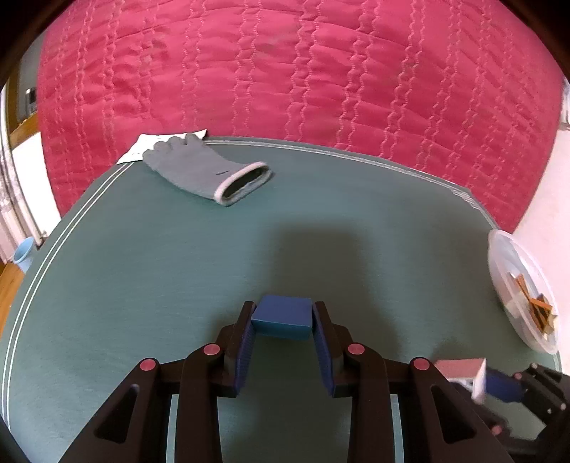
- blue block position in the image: (281, 316)
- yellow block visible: 0.
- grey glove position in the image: (205, 171)
